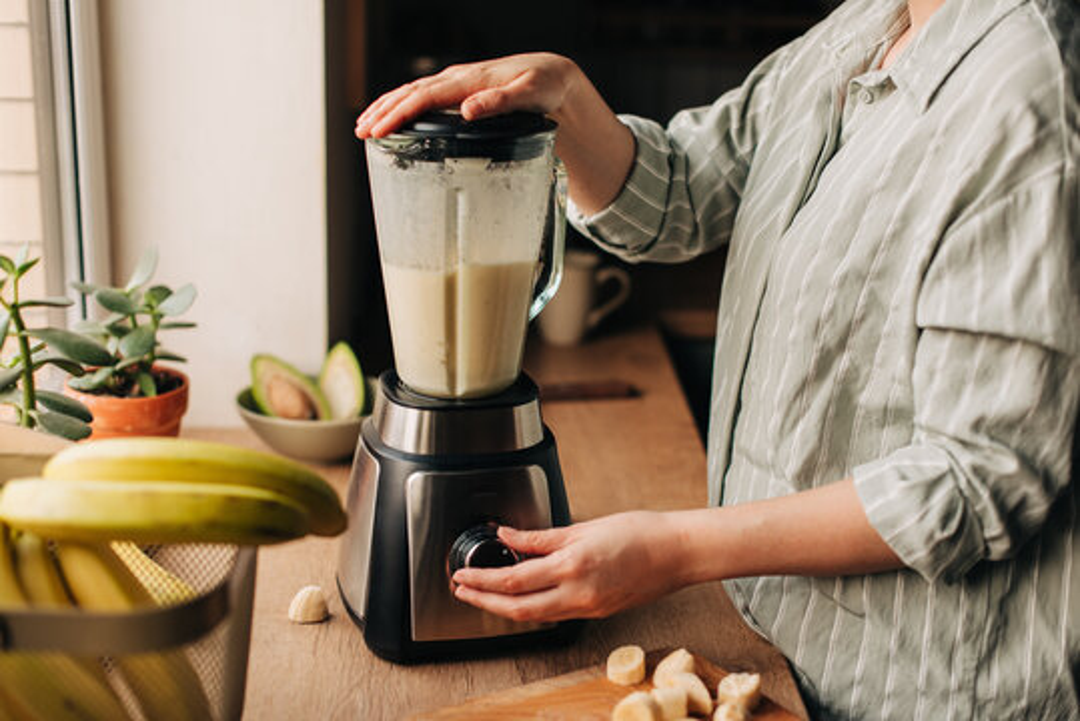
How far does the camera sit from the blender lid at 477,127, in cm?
The camera is 115.3 centimeters from the blender lid at 477,127.
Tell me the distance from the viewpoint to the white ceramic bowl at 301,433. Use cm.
I'd say 152.2 centimeters.
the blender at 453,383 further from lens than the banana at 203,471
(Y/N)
Y
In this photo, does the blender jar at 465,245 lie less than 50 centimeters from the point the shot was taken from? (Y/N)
N
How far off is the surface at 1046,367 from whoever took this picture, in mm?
1065 millimeters, roughly.
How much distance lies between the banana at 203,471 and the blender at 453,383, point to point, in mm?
291 millimeters or so.
